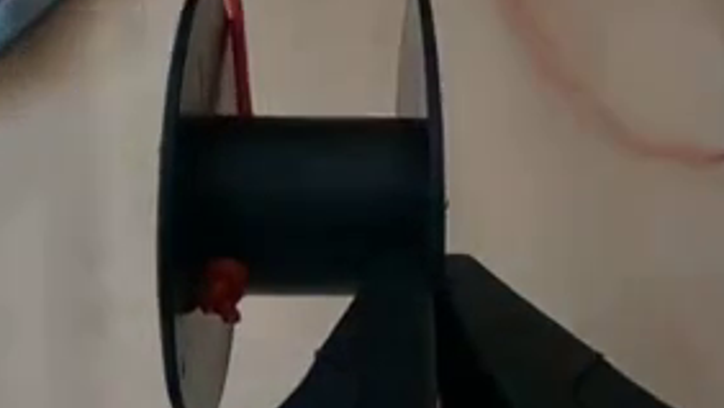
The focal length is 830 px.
Operator: How much extra depth does the spot at pixel [571, 296] have over the spot at pixel [602, 381]?
Robot: ~6.4 in.
Operator: What distance separates the spot at pixel [78, 396] from the camera?
Robot: ~14.2 in.
Operator: How far is the spot at pixel [584, 250] from me, looking through this camera?
Robot: ~9.2 in.
Operator: how about the spot at pixel [468, 165], is it farther than 7 in from the camera
Robot: Yes.
Operator: I want to know how far the spot at pixel [57, 309] is from the camera.
Robot: ~15.1 in.
Operator: What is the depth value of the spot at pixel [322, 391]?
Robot: ~2.8 in.
